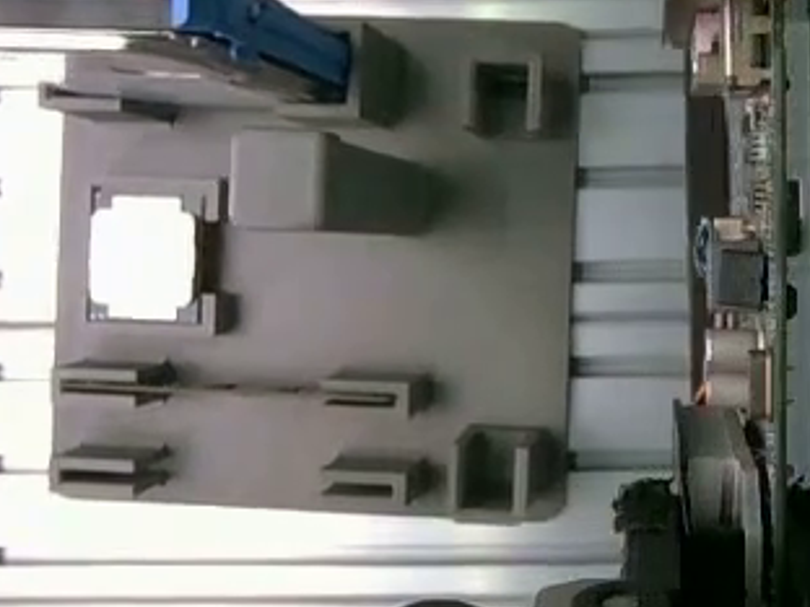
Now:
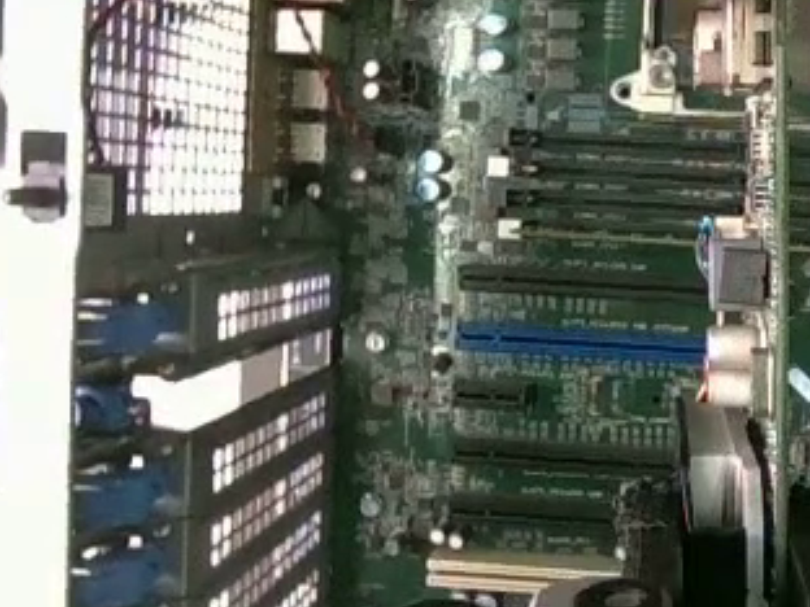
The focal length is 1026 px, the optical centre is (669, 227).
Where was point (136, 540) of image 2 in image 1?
hidden
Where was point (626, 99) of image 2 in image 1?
out of view
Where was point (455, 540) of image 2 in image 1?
out of view
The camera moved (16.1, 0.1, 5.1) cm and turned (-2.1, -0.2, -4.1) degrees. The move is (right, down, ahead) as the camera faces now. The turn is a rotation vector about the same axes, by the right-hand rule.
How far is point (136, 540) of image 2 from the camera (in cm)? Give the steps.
In image 1: hidden, so can't triangulate
Estimated depth ≈ 25.3 cm
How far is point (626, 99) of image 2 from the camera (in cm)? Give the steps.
In image 1: out of view, so can't triangulate
Estimated depth ≈ 35.4 cm
